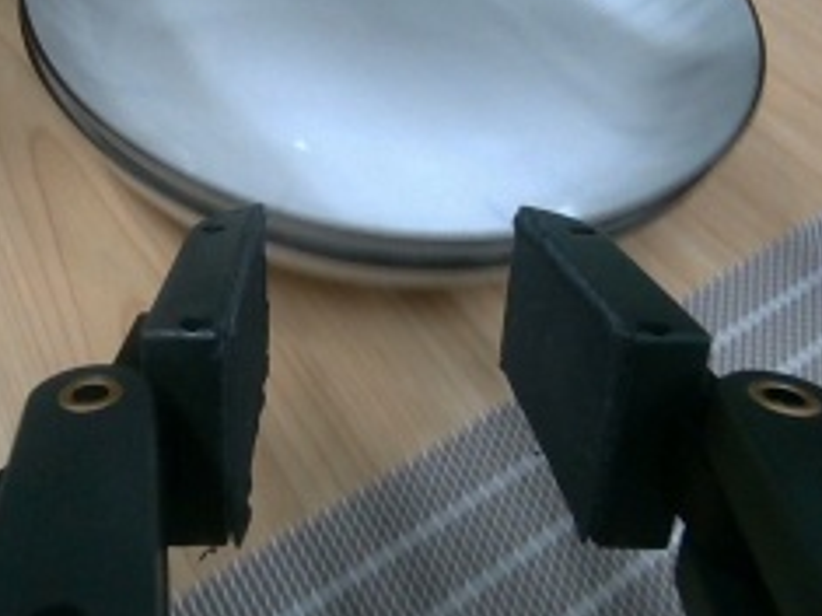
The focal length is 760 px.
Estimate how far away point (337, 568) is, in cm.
13.6
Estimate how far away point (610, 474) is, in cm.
7.8
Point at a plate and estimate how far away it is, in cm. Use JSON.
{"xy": [383, 22], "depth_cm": 22.0}
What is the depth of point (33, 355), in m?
0.16
